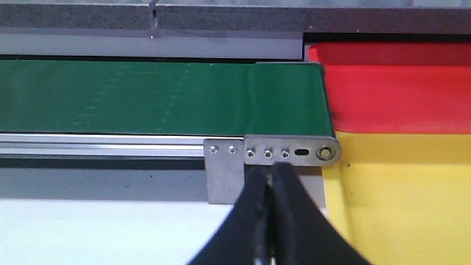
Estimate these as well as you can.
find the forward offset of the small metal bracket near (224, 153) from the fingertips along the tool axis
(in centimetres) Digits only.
20.5
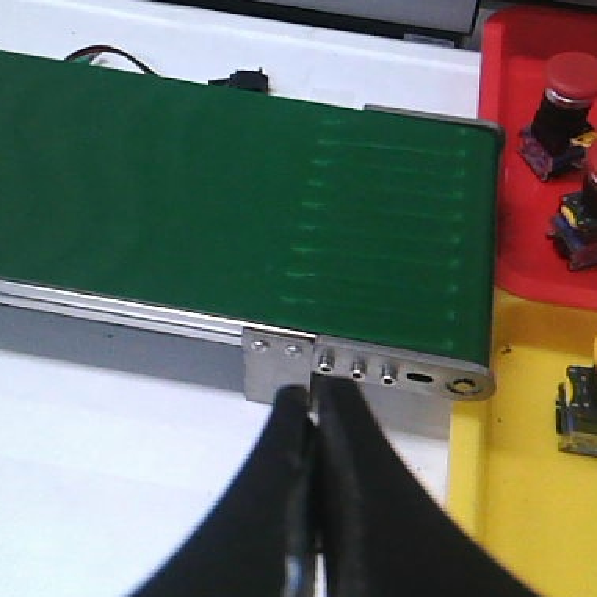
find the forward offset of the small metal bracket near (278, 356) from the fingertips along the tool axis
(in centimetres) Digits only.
21.5
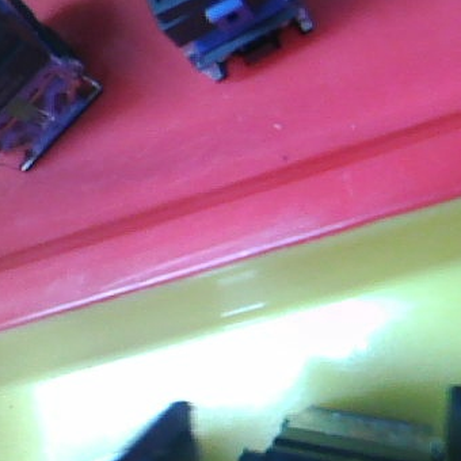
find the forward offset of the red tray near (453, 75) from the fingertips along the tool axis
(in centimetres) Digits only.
7.6
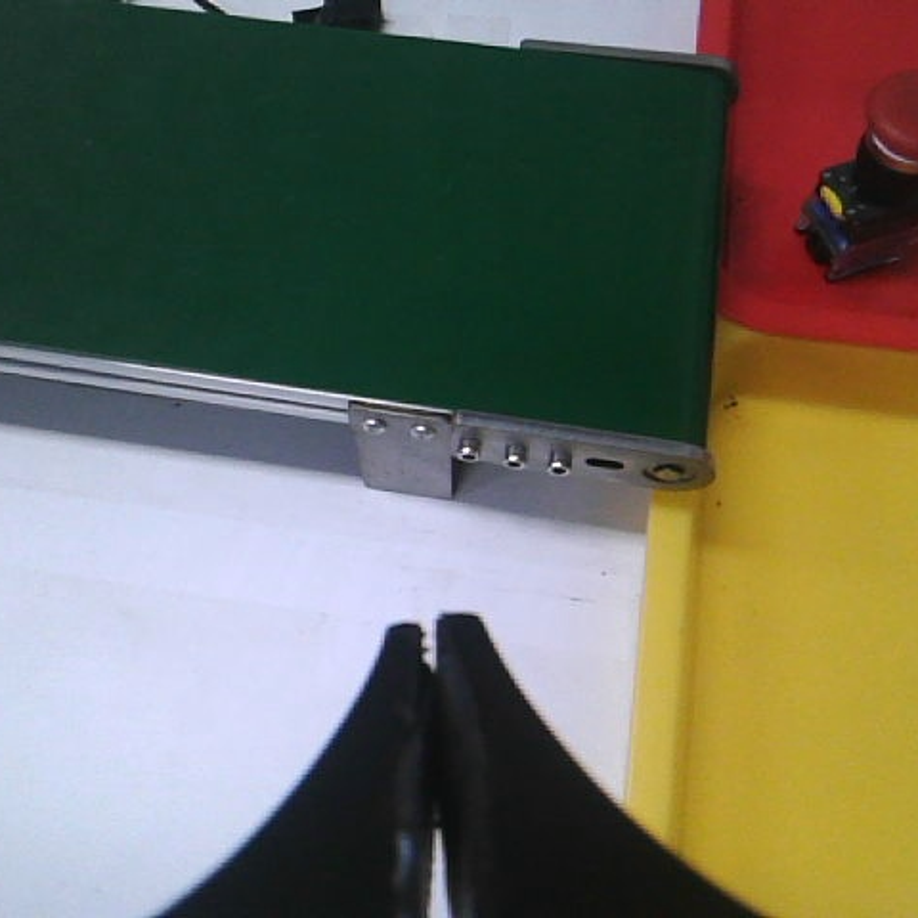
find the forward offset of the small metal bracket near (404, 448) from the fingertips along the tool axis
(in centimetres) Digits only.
19.1
